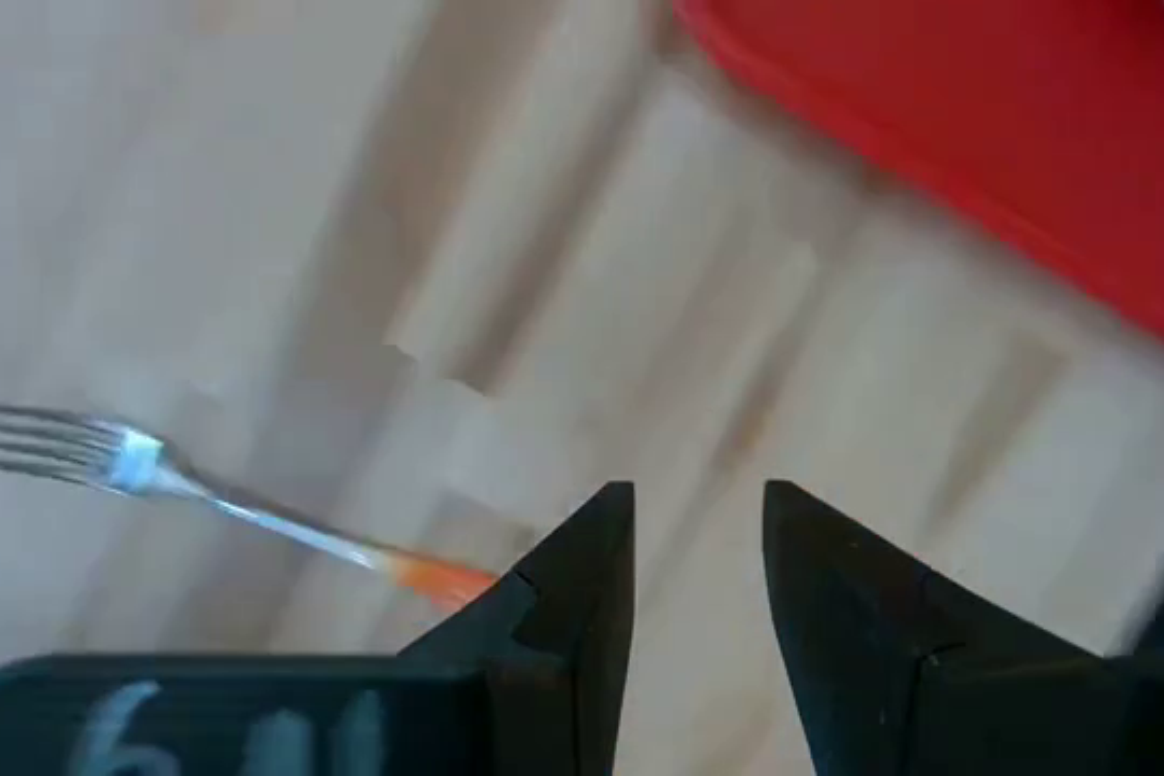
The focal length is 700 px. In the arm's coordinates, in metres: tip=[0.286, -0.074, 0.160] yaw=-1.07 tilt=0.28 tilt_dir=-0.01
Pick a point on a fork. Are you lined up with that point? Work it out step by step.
Fork: pixel (93, 451)
Going straight down, the gripper lands at: (608, 398)
Gap right in the picture ≈ -0.192 m
Gap up in the picture ≈ -0.017 m
Picture right, in the arm's axes = (cos(yaw), sin(yaw)) = (cos(-1.07), sin(-1.07)) = (0.480, -0.877)
Picture up, in the arm's axes = (-sin(yaw), cos(yaw)) = (0.877, 0.480)
Move = gap right × picture right + gap up × picture up = -0.192 × (0.480, -0.877) + (-0.017) × (0.877, 0.480) = (-0.107, 0.160) m
Goal = tip + move = (0.286, -0.074) + (-0.107, 0.160) = (0.179, 0.086) m
Distance to move = √((-0.107)² + 0.160²) = 0.192 m
Lined up (within 0.02 m)? 0.192 ≥ 0.02, so no
